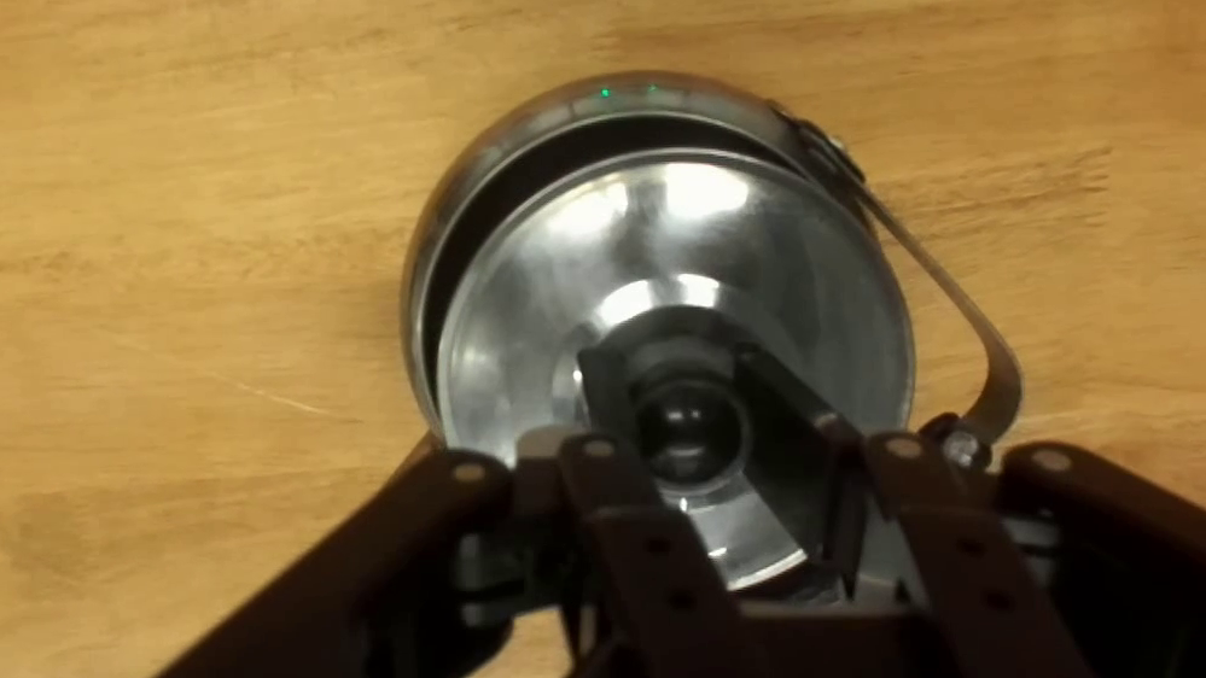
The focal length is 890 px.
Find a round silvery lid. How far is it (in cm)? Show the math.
Pixel: (675, 228)
Edge pixels: (445, 315), (895, 279)
Apparent size = sqrt((895 - 445)^2 + (315 - 279)^2) = 451 px
True size: about 8.8 cm
Depth = focal length * true size / apparent size = 890 * 8.8 / 451 = 17.4 cm
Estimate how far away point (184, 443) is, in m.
0.28
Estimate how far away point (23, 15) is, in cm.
25.4
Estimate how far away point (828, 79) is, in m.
0.24
